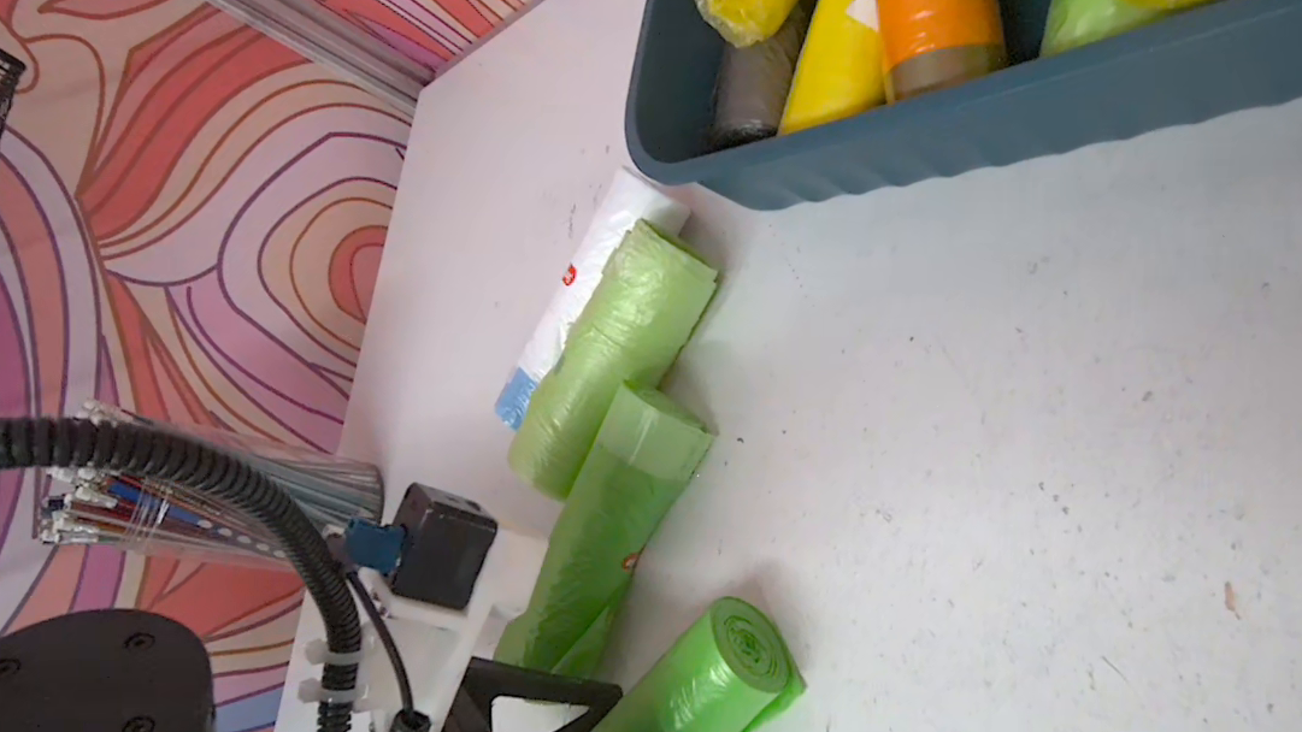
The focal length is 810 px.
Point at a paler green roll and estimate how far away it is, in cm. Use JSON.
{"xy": [637, 320], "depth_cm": 39.6}
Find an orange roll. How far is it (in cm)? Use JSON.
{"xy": [935, 4], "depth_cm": 29.3}
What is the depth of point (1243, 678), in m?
0.226
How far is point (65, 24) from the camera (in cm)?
63.4
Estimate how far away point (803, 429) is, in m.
0.356
